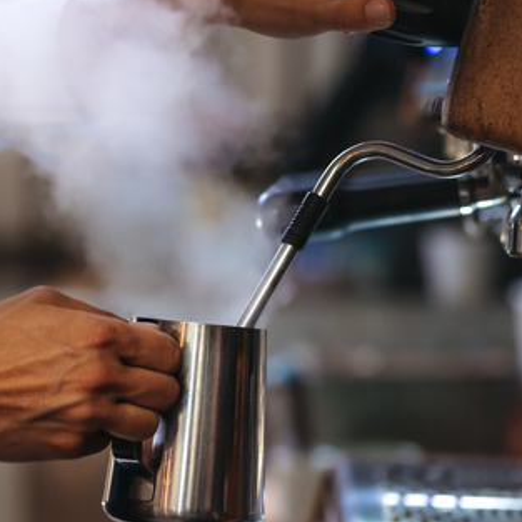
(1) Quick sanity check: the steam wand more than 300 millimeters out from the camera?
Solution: Yes
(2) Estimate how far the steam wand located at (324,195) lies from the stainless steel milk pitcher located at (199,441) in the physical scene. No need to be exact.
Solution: 137 millimeters
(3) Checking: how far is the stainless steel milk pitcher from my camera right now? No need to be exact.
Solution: 712 millimeters
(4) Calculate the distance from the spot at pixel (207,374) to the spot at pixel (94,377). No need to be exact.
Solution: 57 millimeters
